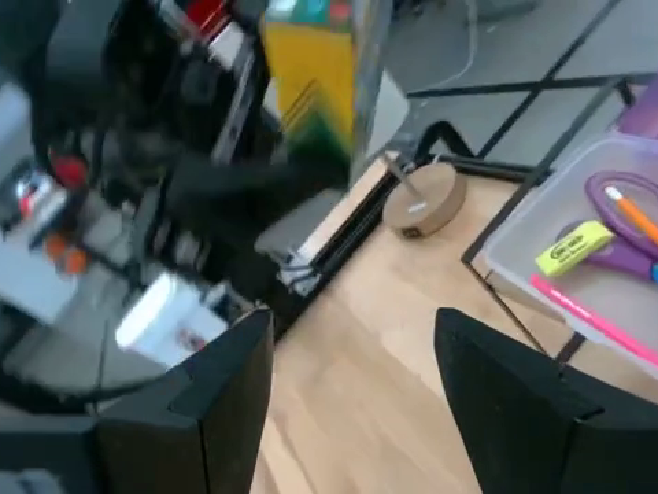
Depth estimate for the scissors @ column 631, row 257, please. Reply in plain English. The distance from the camera to the scissors @ column 631, row 257 is 29.0cm.
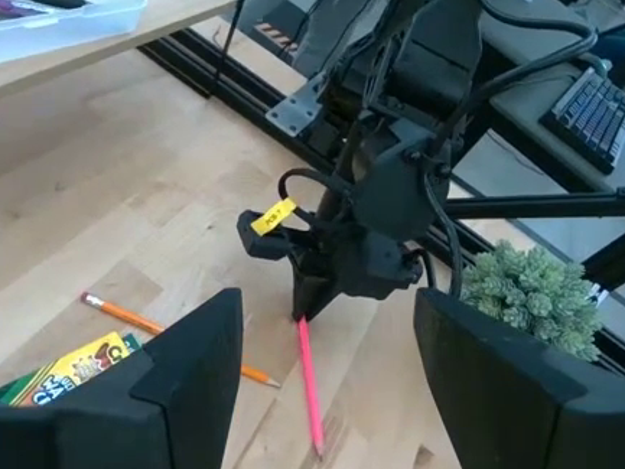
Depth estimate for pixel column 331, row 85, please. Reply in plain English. The distance from the camera to pixel column 331, row 85 is 57.9cm.
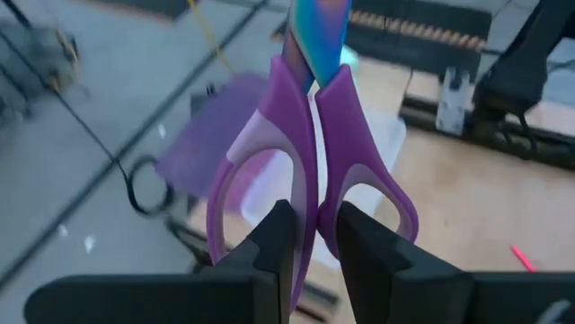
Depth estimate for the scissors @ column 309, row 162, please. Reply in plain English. The distance from the camera to the scissors @ column 309, row 162 is 8.8cm.
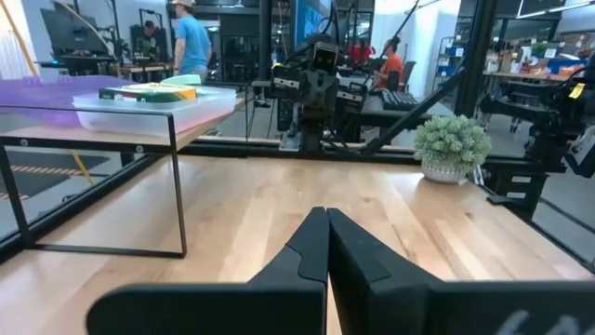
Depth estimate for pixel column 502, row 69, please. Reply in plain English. The distance from the camera to pixel column 502, row 69 is 433.3cm.
